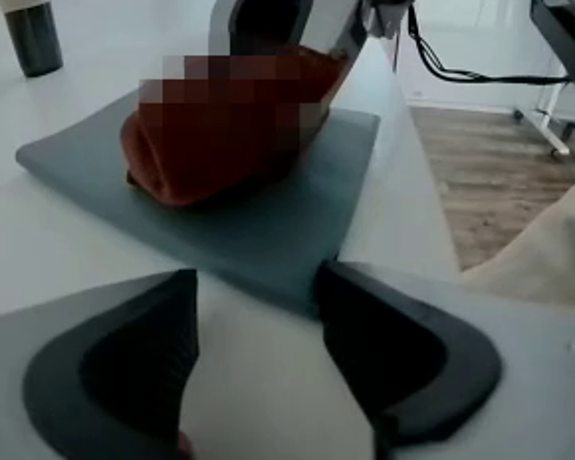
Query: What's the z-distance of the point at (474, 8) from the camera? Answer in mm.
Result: 1615 millimeters from the camera.
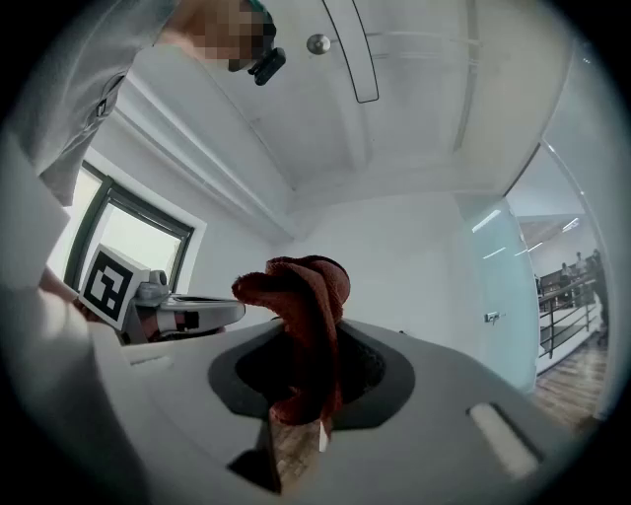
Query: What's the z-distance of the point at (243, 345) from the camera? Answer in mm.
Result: 65 millimeters from the camera.
